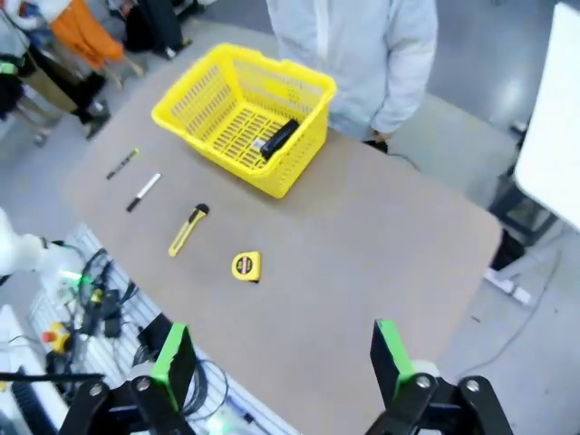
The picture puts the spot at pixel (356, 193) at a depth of 28.1 inches.
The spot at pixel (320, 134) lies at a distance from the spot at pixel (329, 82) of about 5.2 inches.
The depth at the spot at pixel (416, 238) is 25.7 inches.
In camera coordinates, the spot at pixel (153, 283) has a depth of 29.0 inches.
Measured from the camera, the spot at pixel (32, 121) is 90.8 inches away.
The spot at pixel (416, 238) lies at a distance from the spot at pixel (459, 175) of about 48.4 inches.
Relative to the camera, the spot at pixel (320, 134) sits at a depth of 27.6 inches.
